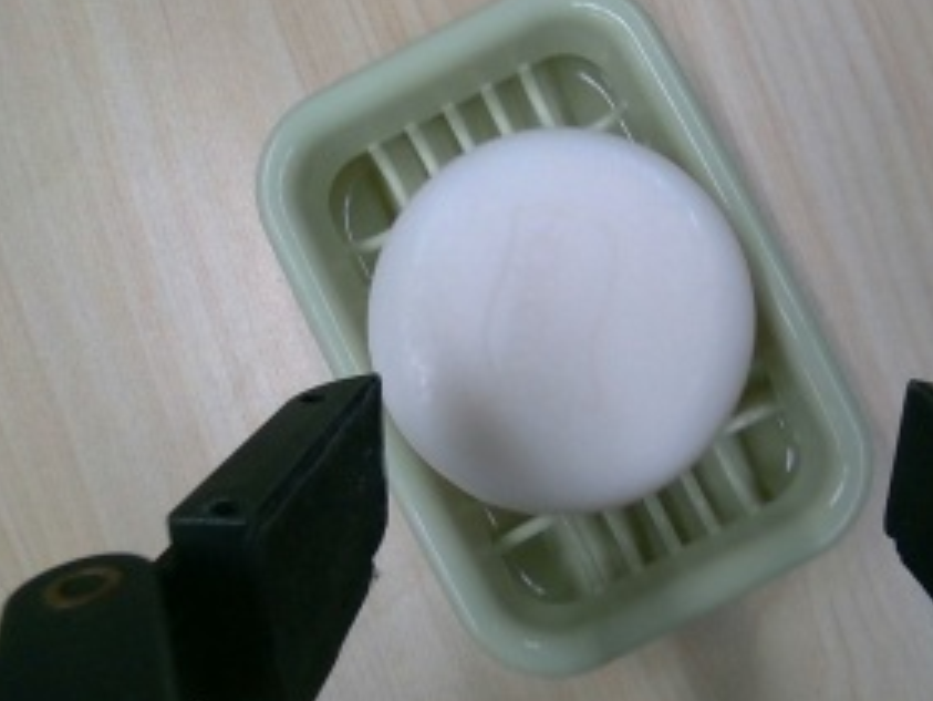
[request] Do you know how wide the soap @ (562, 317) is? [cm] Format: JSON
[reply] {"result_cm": 6.2}
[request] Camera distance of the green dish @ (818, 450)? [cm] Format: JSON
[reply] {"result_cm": 13.9}
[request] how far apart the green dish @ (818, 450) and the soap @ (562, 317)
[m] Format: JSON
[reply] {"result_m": 0.061}
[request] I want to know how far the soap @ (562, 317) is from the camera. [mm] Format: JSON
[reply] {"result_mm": 112}
